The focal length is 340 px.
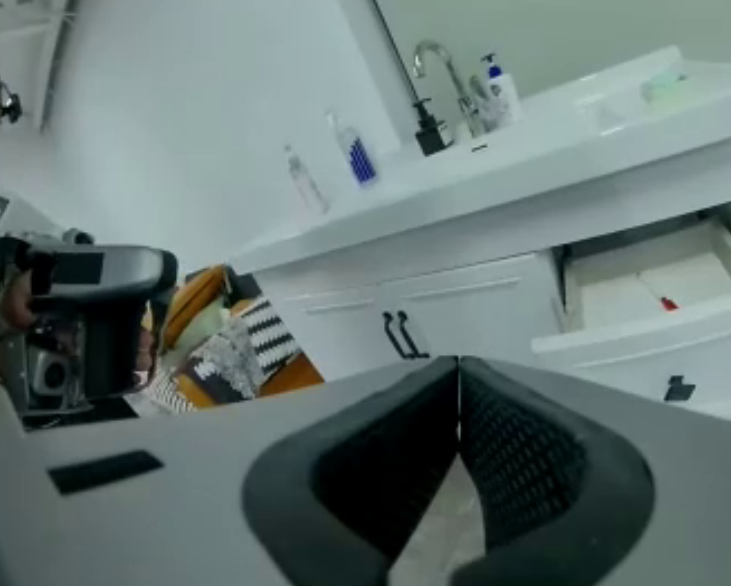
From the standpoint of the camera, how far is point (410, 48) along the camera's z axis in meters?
0.88

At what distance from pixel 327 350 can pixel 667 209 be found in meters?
0.75

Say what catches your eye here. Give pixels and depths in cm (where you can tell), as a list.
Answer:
- faucet [466, 104]: 67.9 cm
- drawer [682, 309]

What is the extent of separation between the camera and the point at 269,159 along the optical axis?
126.0 centimetres

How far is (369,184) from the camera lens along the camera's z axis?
0.90 metres

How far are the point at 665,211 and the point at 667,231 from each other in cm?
13.3

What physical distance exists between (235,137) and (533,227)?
1.28 meters

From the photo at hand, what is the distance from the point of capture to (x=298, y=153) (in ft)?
3.80

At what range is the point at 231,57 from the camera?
3.523 ft

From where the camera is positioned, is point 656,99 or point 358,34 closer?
point 656,99

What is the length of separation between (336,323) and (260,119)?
33.88 inches

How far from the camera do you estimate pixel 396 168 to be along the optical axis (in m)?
0.86

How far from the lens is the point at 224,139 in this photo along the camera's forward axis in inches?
52.76

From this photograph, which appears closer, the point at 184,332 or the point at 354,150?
the point at 354,150

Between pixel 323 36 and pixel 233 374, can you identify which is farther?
pixel 233 374

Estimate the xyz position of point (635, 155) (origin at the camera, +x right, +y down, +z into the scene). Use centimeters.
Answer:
(27.2, -12.8, 25.0)

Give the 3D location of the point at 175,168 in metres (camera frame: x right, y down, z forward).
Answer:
(-1.021, -0.577, 1.678)

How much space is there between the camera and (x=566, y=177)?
306mm
